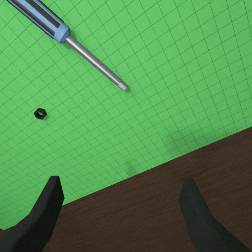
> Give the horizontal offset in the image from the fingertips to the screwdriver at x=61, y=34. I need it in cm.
left by 5.7 centimetres
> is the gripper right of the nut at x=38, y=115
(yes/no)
yes
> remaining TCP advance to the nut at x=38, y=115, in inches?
5.2 inches
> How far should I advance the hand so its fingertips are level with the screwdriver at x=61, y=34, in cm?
11.3 centimetres
